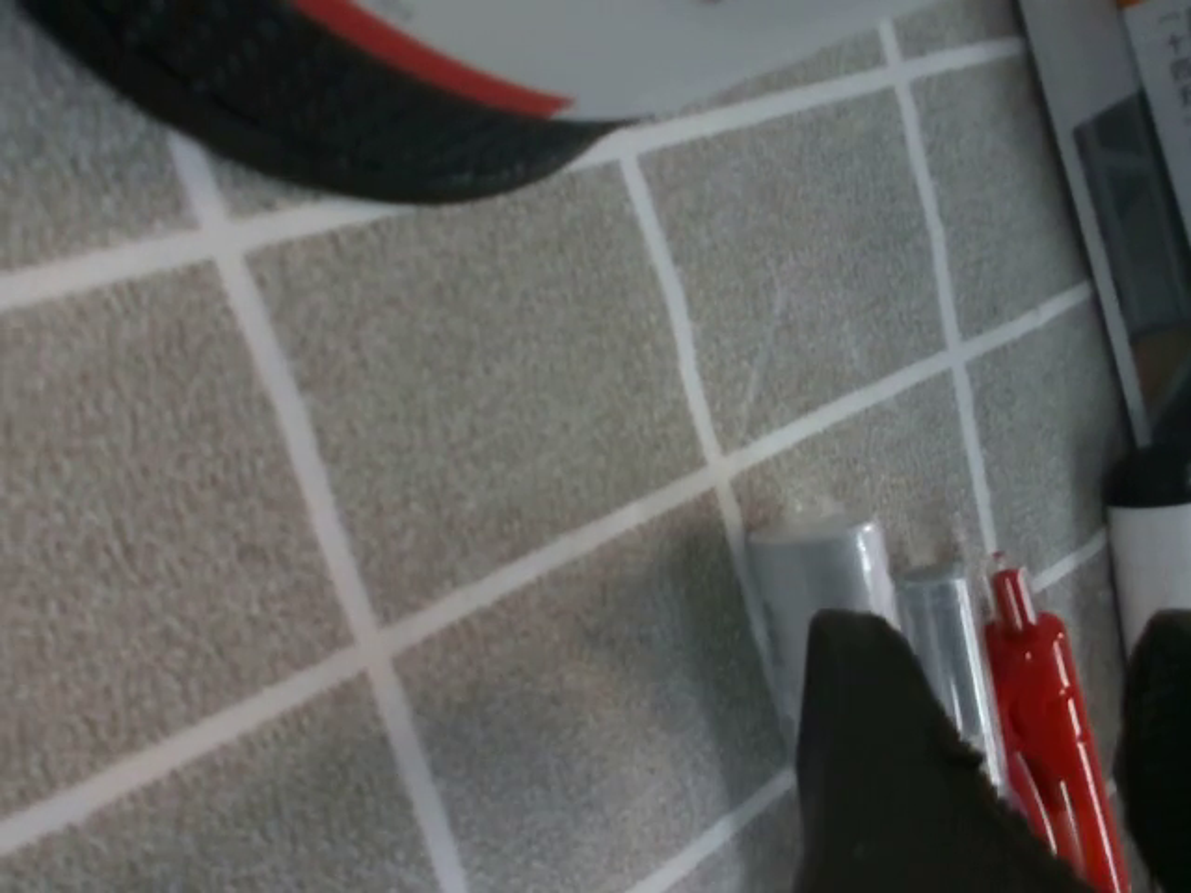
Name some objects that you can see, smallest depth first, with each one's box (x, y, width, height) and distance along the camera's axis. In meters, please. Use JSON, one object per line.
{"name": "silver metal tube", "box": [748, 515, 151, 238], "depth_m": 0.128}
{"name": "silver metal tube", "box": [897, 566, 108, 223], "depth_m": 0.146}
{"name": "red pen", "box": [984, 553, 146, 340], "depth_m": 0.152}
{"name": "white cylinder", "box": [1109, 504, 82, 149], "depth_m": 0.174}

